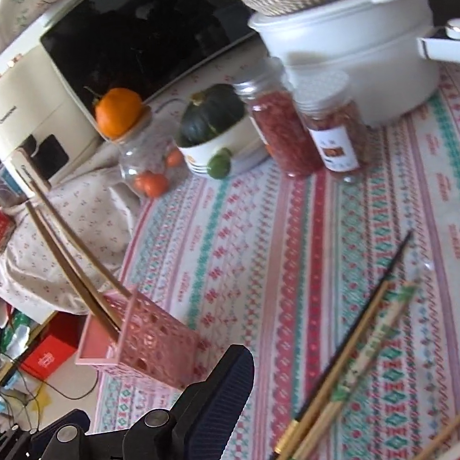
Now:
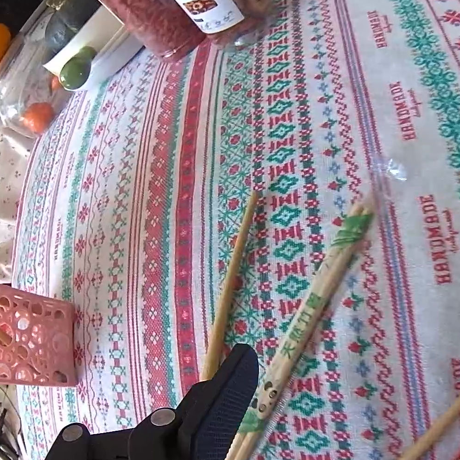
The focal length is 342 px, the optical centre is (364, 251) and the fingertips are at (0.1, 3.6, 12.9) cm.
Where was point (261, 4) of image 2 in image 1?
[369, 157]
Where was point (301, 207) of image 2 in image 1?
[399, 292]
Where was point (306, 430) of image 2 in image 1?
[392, 412]
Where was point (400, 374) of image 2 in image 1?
[450, 379]
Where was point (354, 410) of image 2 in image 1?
[423, 398]
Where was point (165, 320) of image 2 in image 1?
[296, 350]
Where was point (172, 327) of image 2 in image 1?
[302, 354]
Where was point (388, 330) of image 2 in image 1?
[444, 356]
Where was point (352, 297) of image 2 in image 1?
[425, 339]
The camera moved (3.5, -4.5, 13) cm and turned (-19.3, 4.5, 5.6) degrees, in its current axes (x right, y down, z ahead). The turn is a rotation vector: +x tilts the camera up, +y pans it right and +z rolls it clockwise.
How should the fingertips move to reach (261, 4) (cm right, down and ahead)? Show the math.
Same point in image 1: (369, 157)
Lens distortion: too large to triangulate
Depth by eye ≈ 19.1 cm
Right of the camera ≈ -7.4 cm
Down from the camera ≈ -17.8 cm
Offset = (right, down, depth) − fingertips = (-7.4, -17.8, 19.1) − (0.1, 3.6, 12.9) = (-7.5, -21.4, 6.2) cm
If I closed now, would that point be between the fingertips? no
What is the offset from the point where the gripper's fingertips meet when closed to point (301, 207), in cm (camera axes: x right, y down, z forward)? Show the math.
Same point in image 1: (399, 292)
Lens distortion: small
With the camera's turn undone = (399, 292) rotated by (19.3, -4.5, -5.6) degrees = (370, 173)
Shift in x = 370 − 301 = 69 px
Pixels from centre = 370 − 364 = 6 px
Depth = (focal length × move right − pixels from centre × move ahead) ÷ shift = (342 × 3.5 − 6 × 13) ÷ 69 = (1197 − 78) ÷ 69 = 1119 ÷ 69 = 16.2 cm
Right of the camera = (x − centre x) × depth ÷ focal length = (301 − 364) × 16.2 ÷ 342 = -3.0 cm
Down from the camera = (y − centre y) × depth ÷ focal length = (207 − 251) × 16.2 ÷ 342 = -2.1 cm
Offset = (right, down, depth) − fingertips = (-3.0, -2.1, 16.2) − (0.1, 3.6, 12.9) = (-3.1, -5.7, 3.3) cm
If I closed now, would that point be between the fingertips? no
